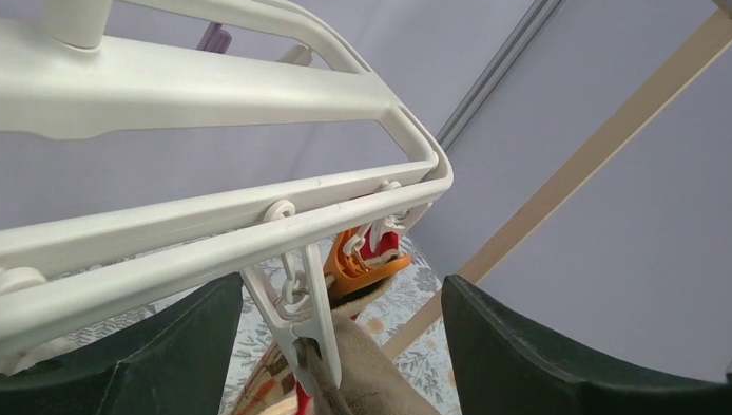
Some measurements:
**the point at column 134, row 69 vs the white clip located at column 306, row 315, which is further away**
My answer is the white clip located at column 306, row 315.

**Which is closest to the camera between the point at column 138, row 388 and the orange clip located at column 364, row 267?**
The point at column 138, row 388 is closest.

**Between the point at column 673, row 175 and the point at column 32, row 214, which is nearer the lens?**
The point at column 32, row 214 is nearer.

**the camera and the point at column 435, row 206 more than 73 cm apart?**
yes

